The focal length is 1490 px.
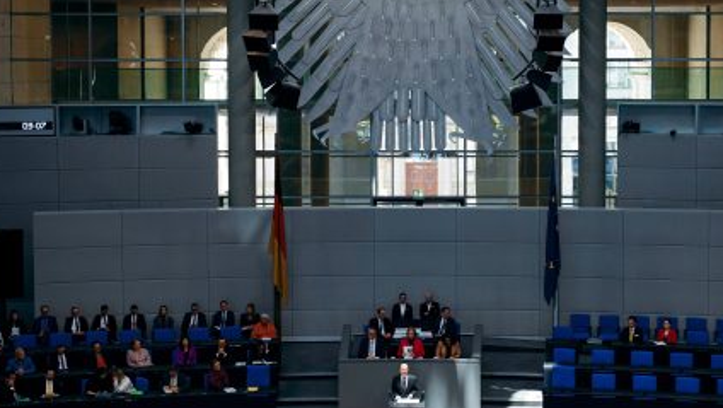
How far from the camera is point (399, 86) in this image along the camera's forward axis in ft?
57.2

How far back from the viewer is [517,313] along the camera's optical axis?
2651 centimetres

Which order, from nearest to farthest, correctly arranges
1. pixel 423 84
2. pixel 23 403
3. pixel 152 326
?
1. pixel 423 84
2. pixel 23 403
3. pixel 152 326

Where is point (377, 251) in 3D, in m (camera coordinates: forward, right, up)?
(26.54, 0.29, -0.85)

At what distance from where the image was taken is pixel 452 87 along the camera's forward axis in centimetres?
1777

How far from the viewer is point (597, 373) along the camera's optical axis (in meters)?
21.6

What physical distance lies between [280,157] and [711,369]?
9.88 metres

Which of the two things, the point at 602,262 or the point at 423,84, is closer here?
the point at 423,84

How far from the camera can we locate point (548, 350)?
23383 millimetres

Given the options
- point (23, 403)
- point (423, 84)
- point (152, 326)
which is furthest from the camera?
point (152, 326)

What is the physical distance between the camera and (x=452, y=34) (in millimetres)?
17258

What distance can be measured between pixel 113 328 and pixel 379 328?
460 centimetres

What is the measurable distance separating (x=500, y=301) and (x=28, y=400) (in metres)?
9.09

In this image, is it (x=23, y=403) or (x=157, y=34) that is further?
(x=157, y=34)

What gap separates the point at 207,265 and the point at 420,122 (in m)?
9.48

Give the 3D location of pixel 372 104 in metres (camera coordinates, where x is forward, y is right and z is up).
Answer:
(17.40, 0.13, 1.15)

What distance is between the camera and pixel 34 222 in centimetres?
2573

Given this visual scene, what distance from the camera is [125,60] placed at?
2862 cm

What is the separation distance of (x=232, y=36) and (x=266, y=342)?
622cm

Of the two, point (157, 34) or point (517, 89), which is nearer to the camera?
point (517, 89)

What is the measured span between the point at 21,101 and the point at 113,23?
2.30 meters

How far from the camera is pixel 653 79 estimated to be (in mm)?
28116

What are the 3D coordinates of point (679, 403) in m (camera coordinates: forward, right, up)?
(20.95, 4.51, -2.83)
